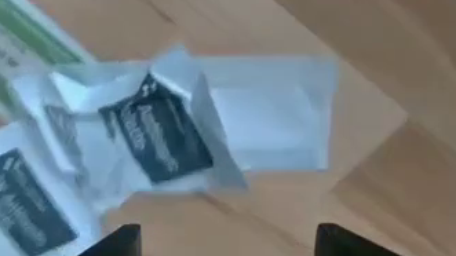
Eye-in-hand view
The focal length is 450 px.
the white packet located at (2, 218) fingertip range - 0.085 meters
